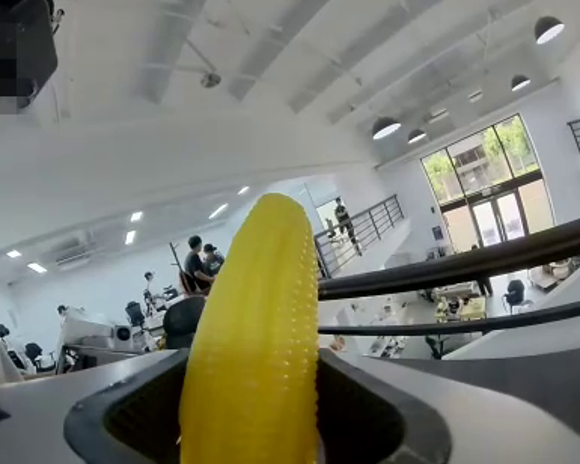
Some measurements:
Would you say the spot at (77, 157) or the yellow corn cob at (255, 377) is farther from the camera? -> spot at (77, 157)
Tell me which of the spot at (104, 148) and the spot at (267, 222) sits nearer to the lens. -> spot at (267, 222)
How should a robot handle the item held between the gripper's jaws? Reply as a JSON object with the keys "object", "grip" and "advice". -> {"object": "yellow corn cob", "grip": "gentle but firm, around the middle", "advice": "Avoid squeezing hard enough to dent the kernels, and keep it steady so it doesn't slip out."}
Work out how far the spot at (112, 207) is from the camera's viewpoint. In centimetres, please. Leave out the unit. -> 181.2
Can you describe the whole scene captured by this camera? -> A yellow corn cob stands upright in the foreground between dark gripper jaws. Behind it is a bright, white-walled, high-ceilinged workspace with several people, office chairs and equipment. A railing and tall windows with greenery outside are visible on the right.
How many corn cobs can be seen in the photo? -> Just one.
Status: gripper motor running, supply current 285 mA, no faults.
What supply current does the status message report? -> The reported supply current is 285 mA.
